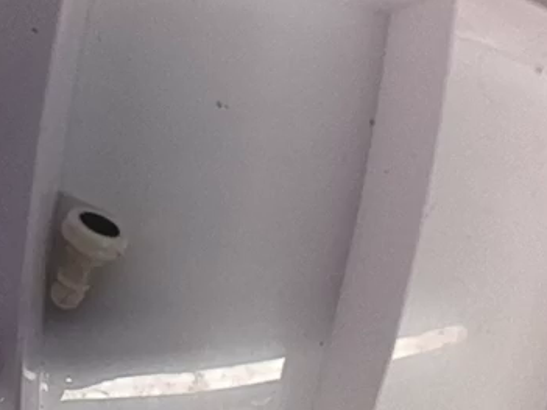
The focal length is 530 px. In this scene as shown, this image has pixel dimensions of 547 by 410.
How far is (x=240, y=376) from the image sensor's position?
5.55 inches

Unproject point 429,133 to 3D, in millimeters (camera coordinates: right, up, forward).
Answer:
(37, 17, 123)

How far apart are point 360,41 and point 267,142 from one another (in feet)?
0.12

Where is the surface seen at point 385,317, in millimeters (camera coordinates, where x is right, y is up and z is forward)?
(29, -28, 131)

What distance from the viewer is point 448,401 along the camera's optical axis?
0.535 feet

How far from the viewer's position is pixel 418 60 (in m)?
0.13

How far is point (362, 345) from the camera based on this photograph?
5.36 inches

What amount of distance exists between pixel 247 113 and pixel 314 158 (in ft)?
0.07

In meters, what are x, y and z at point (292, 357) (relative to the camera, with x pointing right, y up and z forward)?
(0.006, -0.042, 0.144)

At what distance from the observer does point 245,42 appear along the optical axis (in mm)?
128

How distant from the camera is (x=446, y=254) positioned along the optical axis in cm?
15.3

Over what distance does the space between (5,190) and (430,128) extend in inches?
4.06

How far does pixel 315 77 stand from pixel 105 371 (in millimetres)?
95

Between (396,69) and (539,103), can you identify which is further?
(539,103)

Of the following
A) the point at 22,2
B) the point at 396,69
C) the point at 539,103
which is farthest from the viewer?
the point at 539,103

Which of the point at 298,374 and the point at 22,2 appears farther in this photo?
the point at 298,374

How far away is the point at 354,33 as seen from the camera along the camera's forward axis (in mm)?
136

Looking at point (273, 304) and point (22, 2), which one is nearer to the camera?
point (22, 2)

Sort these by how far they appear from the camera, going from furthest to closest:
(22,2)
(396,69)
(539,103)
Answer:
(539,103) → (396,69) → (22,2)

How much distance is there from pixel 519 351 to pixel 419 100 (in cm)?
10.1

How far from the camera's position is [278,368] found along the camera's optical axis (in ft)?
0.47

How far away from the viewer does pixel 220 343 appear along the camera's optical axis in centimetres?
13.8
